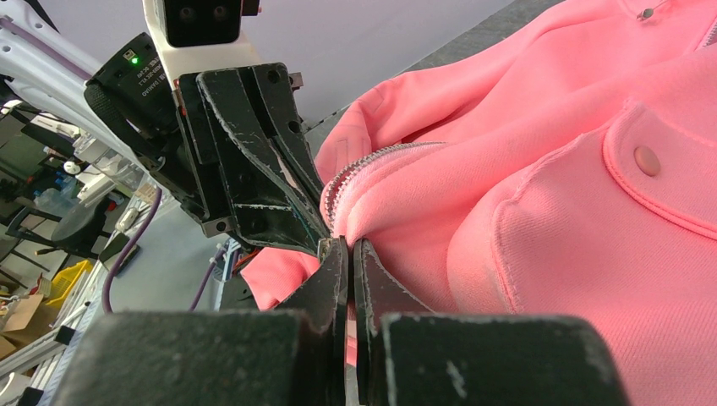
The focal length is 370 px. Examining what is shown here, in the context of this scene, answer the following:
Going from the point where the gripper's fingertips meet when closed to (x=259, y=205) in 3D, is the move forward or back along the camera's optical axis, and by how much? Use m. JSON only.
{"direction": "forward", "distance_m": 0.058}

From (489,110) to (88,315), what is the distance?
76.2 centimetres

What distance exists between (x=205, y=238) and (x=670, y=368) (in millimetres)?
609

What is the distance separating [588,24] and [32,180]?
530.4 cm

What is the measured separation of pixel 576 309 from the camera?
0.144m

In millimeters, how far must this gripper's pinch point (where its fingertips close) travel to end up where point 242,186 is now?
97

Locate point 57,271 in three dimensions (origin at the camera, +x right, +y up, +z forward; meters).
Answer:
(-2.541, -0.575, 3.081)

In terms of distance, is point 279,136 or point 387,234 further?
point 279,136

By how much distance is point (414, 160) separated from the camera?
0.152 metres

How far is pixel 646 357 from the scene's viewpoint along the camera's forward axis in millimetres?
144

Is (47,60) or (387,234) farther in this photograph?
(47,60)

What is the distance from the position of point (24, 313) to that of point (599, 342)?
3.427 metres

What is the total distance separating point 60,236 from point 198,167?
185.1 centimetres

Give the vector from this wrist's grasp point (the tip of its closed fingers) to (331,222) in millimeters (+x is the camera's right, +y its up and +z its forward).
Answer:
(-9, 9, 7)

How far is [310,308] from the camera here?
3.13 inches

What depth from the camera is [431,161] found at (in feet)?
0.489

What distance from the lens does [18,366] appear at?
673mm

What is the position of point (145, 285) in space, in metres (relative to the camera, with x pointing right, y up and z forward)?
(-0.366, -0.140, 0.628)

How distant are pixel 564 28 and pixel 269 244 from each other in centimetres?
38.5

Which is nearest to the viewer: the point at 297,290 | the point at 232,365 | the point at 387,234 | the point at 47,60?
the point at 232,365

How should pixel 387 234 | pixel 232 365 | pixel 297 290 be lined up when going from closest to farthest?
1. pixel 232 365
2. pixel 297 290
3. pixel 387 234

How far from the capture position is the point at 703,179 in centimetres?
18.9

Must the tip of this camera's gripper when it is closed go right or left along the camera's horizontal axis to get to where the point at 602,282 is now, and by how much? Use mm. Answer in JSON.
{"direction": "right", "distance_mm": 106}

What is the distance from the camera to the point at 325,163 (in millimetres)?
427

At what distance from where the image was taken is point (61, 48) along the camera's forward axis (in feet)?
1.086

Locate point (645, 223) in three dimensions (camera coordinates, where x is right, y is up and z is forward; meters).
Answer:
(0.137, -0.009, 0.172)

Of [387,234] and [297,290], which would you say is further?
[387,234]
